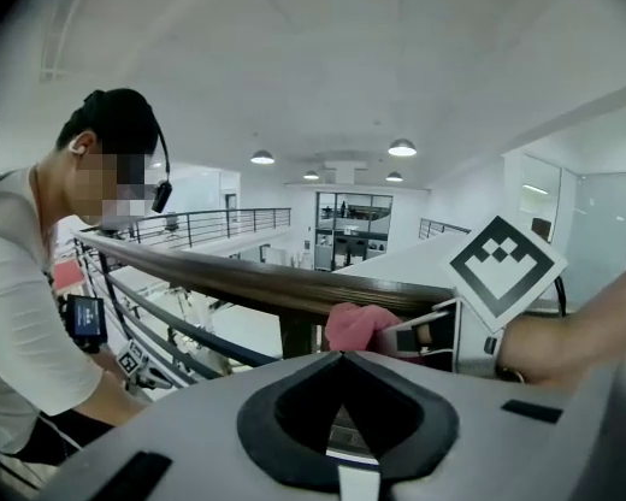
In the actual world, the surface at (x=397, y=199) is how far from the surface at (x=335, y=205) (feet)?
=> 10.6 feet
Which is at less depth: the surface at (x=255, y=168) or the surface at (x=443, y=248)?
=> the surface at (x=443, y=248)
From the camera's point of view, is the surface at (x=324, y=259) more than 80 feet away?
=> nope
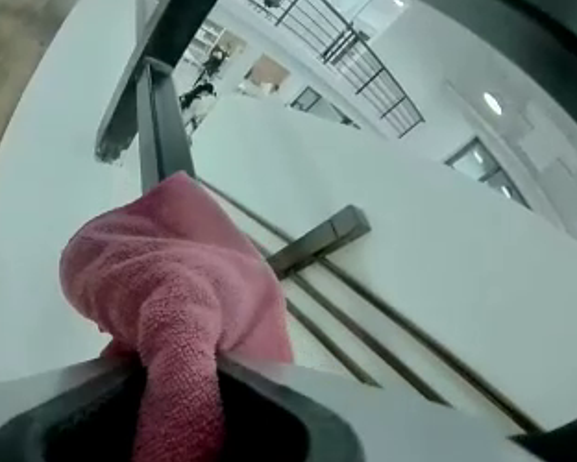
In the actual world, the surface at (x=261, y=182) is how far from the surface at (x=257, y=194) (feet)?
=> 0.4 feet
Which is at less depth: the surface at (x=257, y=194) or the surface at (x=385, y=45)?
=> the surface at (x=257, y=194)
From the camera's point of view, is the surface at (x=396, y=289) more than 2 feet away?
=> yep
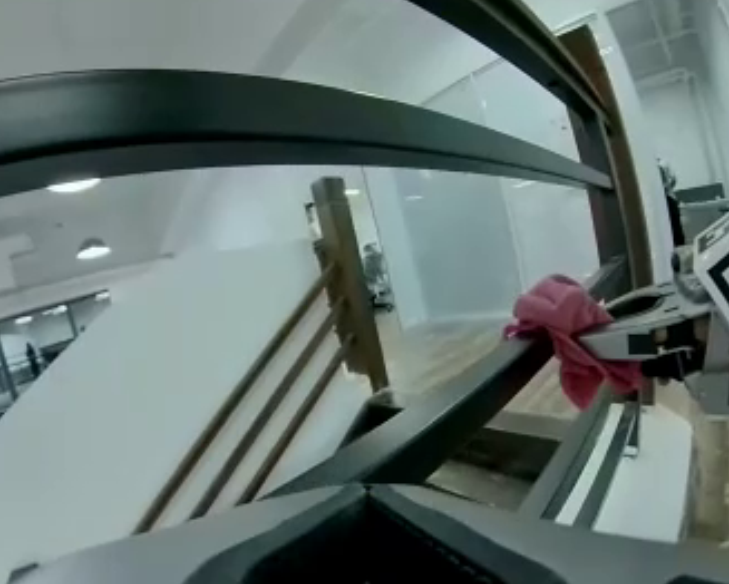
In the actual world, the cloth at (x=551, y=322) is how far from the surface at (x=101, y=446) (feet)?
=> 5.8 feet
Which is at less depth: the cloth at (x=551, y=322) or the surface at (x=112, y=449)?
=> the cloth at (x=551, y=322)
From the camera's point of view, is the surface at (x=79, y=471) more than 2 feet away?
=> yep
